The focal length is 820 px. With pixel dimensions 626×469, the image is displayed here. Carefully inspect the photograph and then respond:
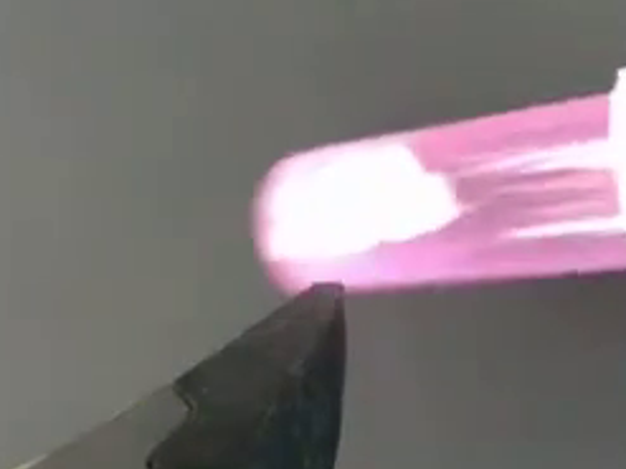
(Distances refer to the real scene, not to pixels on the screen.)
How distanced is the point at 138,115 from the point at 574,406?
101 millimetres

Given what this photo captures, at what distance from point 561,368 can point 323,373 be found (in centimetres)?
5.7

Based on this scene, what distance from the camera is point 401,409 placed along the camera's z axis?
0.149 metres

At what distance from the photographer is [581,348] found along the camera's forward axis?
0.129m

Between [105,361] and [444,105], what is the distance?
0.097m

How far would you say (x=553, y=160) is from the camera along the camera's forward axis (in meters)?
0.103

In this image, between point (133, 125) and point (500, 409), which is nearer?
point (500, 409)

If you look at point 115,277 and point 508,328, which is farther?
point 115,277

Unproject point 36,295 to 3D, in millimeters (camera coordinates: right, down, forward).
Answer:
(-61, 13, 193)

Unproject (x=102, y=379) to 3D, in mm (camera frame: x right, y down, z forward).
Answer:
(-45, 31, 187)

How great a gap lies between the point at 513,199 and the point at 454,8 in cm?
4.1

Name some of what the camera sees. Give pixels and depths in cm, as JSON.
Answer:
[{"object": "pink medicine bottle", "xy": [492, 193], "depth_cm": 10.7}]

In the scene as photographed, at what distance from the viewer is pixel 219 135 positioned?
0.160 metres

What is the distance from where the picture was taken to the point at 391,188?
117 millimetres

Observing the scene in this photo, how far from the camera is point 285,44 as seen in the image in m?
0.149

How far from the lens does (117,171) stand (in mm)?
175

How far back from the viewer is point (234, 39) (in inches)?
6.08

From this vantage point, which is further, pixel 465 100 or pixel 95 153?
pixel 95 153
